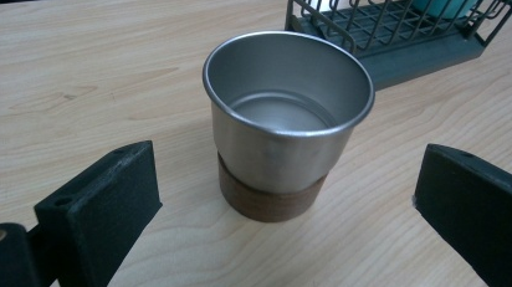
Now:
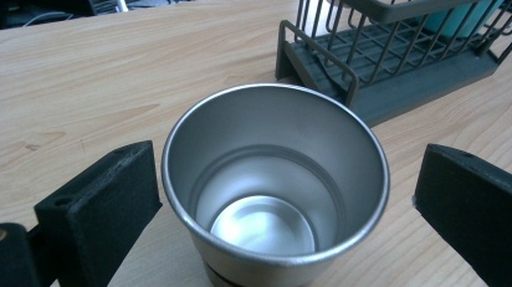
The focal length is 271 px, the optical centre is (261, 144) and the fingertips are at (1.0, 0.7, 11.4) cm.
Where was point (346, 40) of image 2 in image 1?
[346, 16]
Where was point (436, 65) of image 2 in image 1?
[428, 43]
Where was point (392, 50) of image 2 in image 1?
[386, 25]
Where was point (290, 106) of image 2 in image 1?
[299, 52]
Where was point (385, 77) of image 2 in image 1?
[381, 50]
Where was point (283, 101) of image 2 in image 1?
[294, 48]
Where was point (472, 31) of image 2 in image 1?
[458, 12]
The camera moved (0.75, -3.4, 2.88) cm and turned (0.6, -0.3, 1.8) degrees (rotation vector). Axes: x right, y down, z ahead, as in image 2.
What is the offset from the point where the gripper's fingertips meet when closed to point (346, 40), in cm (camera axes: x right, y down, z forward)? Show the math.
Match in image 1: (346, 16)
Lens distortion: small
Without the rotation = (346, 16) rotated by (-0.6, 0.3, -1.8) degrees = (343, 17)
Disparity in y = 17 - 40 = -23 px
Pixels from centre = 17 - 144 = -127 px
Depth = (focal length × move down - pixels from centre × move ahead) / disparity = (271 × (-3.4) - (-127) × 2.88) / (-23) = (-921.4 - (-365.76)) / (-23) = -555.64 / (-23) = 24.2 cm
Right of the camera = (x - centre x) × depth / focal length = (346 - 261) × 24.2 / 271 = 7.6 cm
Down from the camera = (y - centre y) × depth / focal length = (40 - 144) × 24.2 / 271 = -9.3 cm
Offset = (right, down, depth) - fingertips = (7.6, -9.3, 24.2) - (1.0, 0.7, 11.4) = (6.6, -10.0, 12.8) cm
Is that point where the fingertips would close? no
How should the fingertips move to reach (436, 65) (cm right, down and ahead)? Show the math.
Match in image 1: (428, 43)
Lens distortion: small
Without the rotation = (428, 43) rotated by (-0.6, 0.3, -1.8) degrees = (426, 41)
Disparity in y = 41 - 65 = -24 px
Pixels from centre = 41 - 144 = -103 px
Depth = (focal length × move down - pixels from centre × move ahead) / disparity = (271 × (-3.4) - (-103) × 2.88) / (-24) = (-921.4 - (-296.64)) / (-24) = -624.76 / (-24) = 26.0 cm
Right of the camera ≈ 17.1 cm
Down from the camera ≈ -7.7 cm
Offset = (right, down, depth) - fingertips = (17.1, -7.7, 26.0) - (1.0, 0.7, 11.4) = (16.1, -8.4, 14.6) cm
Is that point where the fingertips would close? no
